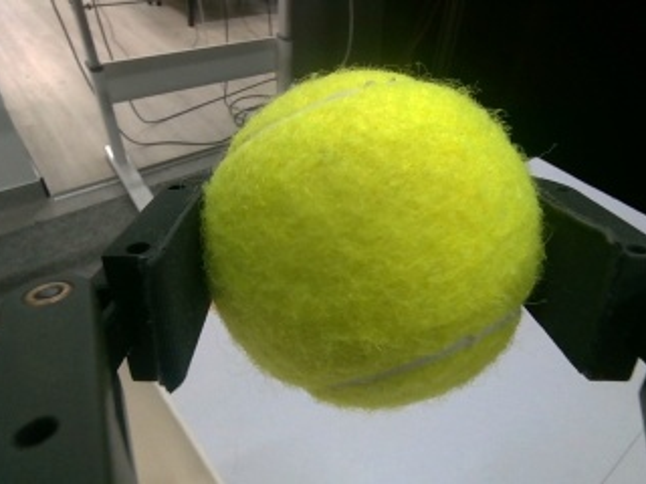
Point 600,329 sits 0.075 meters from the camera.
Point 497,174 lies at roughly 0.062 meters from the camera.
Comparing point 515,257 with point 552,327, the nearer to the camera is point 515,257.
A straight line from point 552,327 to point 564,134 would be 1.397 meters long.
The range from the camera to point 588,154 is 1.215 meters.
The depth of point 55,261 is 1.358 meters.
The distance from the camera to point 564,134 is 1.269 meters.
